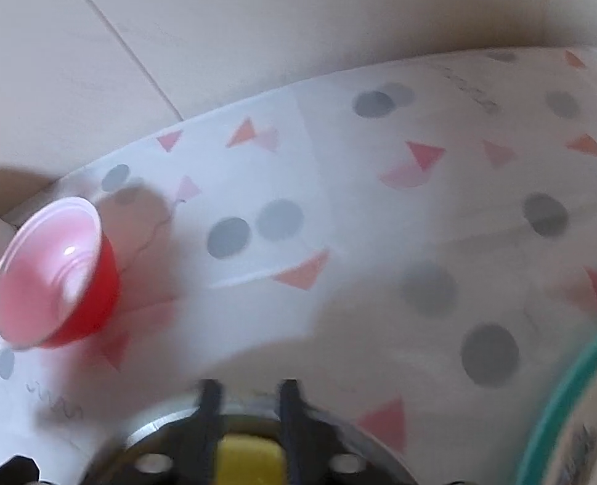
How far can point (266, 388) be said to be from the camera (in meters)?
0.20

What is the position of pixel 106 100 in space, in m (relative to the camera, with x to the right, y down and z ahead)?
(-0.173, -0.138, 0.305)

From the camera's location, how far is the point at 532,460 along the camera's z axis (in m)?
0.12

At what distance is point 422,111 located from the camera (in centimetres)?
27.0

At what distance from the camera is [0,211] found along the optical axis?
0.37 meters

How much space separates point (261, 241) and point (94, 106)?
21.9 centimetres

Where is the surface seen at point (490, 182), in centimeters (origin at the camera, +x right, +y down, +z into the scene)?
(12.6, -4.2, 22.5)

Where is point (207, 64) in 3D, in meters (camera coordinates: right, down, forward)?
(-0.075, -0.159, 0.304)

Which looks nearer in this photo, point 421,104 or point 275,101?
point 421,104

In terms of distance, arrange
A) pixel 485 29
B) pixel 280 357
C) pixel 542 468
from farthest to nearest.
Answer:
1. pixel 485 29
2. pixel 280 357
3. pixel 542 468

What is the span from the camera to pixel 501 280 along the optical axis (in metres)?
0.19

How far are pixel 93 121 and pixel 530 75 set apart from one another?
1.329 ft

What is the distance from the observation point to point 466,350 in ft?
0.58

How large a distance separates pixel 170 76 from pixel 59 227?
0.16 meters

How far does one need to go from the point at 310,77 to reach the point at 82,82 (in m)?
0.21

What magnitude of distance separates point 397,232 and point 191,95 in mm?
228

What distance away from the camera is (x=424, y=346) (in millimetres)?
186

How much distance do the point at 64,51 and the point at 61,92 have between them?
0.146ft

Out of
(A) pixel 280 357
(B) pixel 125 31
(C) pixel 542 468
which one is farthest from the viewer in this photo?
(B) pixel 125 31

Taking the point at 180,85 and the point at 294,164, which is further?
the point at 180,85

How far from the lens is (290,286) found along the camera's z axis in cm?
22.3

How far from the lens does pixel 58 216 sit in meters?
0.27

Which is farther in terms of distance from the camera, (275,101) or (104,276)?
(275,101)
